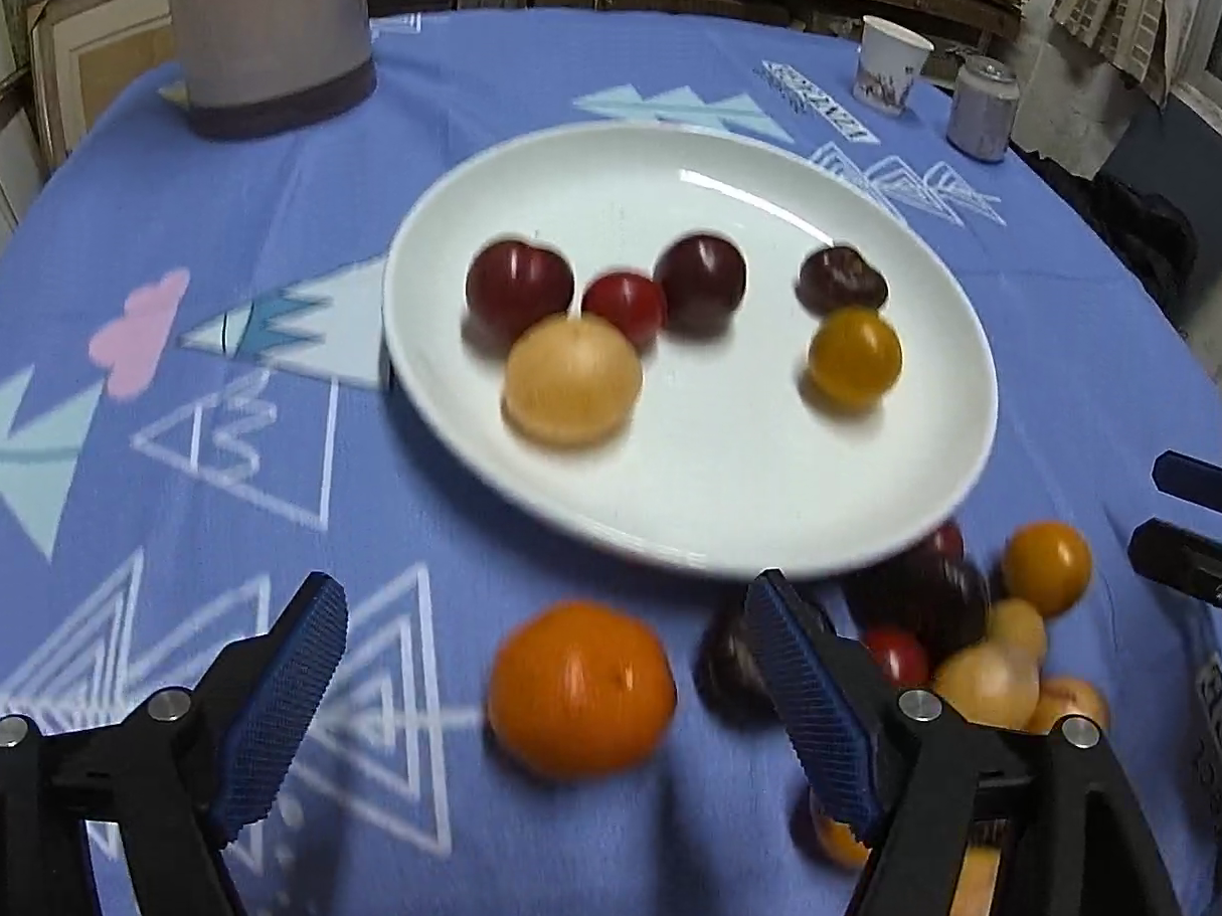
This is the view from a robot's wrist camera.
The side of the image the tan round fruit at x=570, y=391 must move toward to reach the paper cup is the right.
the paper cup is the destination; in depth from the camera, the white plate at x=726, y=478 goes farther
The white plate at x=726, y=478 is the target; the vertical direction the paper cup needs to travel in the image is down.
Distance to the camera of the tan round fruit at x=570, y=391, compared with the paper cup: closer.
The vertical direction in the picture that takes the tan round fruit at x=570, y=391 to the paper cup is up.
